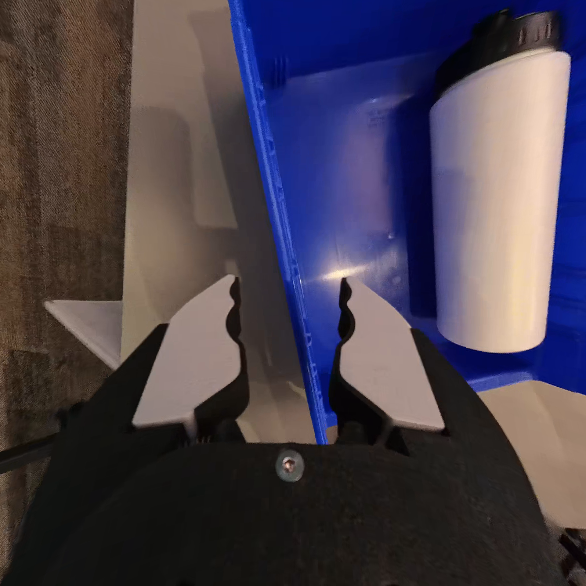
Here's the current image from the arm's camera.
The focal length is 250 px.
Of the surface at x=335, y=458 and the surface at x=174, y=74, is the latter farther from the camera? Yes.
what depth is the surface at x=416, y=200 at 8.6 inches.
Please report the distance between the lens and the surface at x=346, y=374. 2.9 inches.
